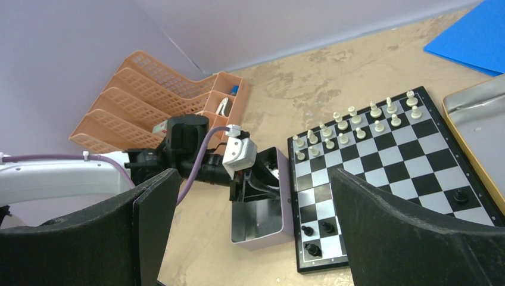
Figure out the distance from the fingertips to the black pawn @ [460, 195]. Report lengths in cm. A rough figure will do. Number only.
34
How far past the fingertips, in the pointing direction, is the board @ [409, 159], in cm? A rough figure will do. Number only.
16
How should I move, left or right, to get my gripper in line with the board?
right
